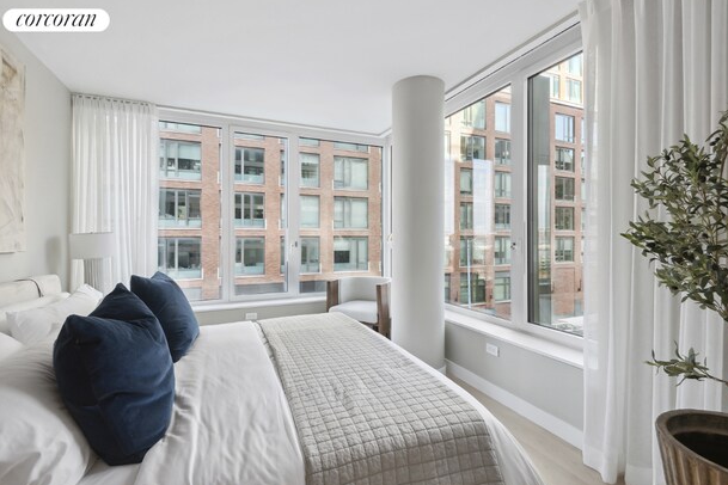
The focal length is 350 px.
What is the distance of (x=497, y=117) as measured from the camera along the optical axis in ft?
10.3

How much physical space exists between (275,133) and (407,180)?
6.80 ft

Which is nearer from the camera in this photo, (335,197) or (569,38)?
(569,38)

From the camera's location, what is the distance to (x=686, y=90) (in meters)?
1.57

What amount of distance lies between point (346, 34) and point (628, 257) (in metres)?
2.21

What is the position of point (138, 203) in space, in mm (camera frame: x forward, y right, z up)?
(3539, -2311, 397)

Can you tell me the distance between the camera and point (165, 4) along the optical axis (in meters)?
2.07

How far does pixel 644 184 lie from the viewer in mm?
1152

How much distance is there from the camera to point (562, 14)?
87.9 inches

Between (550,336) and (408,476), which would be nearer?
(408,476)

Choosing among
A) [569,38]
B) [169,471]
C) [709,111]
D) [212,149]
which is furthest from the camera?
[212,149]

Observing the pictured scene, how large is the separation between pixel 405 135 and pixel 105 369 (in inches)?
108

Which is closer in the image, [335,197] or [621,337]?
[621,337]

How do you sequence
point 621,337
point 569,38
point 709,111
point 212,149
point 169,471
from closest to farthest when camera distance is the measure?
point 169,471
point 709,111
point 621,337
point 569,38
point 212,149

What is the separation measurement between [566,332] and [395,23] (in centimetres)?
245

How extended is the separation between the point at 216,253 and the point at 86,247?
4.40ft

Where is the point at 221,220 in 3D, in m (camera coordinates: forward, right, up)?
(4.07, -1.67, 0.26)

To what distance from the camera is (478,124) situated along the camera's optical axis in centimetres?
336

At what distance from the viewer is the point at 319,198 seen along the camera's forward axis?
4588 millimetres

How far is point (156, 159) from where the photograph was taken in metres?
3.61

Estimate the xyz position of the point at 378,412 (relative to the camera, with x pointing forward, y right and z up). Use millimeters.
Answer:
(1264, 52, -618)

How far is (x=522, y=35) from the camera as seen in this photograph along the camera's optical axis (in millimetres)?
2455

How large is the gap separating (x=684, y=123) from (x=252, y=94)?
10.6 ft
